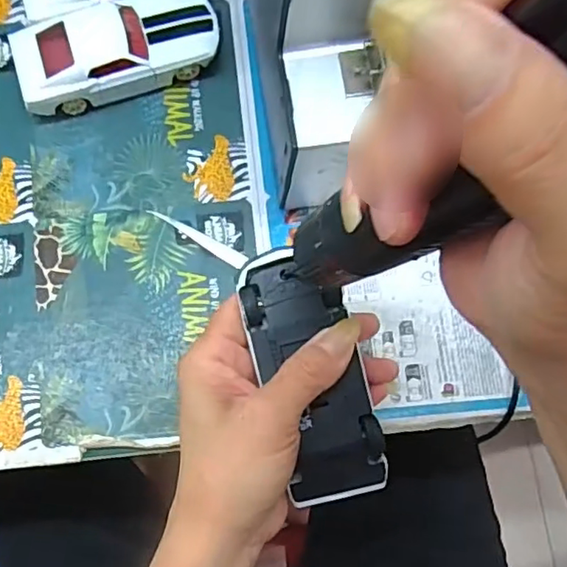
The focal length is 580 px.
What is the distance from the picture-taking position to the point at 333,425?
11.40 inches

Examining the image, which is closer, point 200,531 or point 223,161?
point 200,531

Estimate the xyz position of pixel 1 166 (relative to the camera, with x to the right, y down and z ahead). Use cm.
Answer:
(-18.6, -7.7, 36.6)

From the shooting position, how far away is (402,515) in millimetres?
483

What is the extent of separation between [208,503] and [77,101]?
26.9 centimetres

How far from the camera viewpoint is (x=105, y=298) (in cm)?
34.8

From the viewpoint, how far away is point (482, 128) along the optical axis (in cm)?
11.2

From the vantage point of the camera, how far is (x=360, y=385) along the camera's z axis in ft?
0.961

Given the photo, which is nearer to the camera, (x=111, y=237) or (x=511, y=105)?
(x=511, y=105)

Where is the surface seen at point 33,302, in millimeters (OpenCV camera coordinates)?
(-158, 12, 344)

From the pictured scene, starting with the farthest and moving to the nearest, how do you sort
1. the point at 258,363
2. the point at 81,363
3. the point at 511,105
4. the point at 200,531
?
the point at 81,363
the point at 258,363
the point at 200,531
the point at 511,105

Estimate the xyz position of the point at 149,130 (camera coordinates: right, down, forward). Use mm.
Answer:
(-90, -100, 384)

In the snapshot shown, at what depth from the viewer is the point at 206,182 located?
1.236 feet

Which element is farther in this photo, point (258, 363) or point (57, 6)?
point (57, 6)

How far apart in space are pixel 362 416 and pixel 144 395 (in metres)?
0.129

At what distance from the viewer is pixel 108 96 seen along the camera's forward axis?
0.378m

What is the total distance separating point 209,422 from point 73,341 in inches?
5.02

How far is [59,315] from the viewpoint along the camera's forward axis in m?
0.343

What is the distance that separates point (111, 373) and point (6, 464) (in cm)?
8.3

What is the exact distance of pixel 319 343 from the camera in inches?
11.18

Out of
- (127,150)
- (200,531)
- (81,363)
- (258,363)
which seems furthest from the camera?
(127,150)

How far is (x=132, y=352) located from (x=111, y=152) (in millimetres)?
133

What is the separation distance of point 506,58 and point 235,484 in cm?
19.6
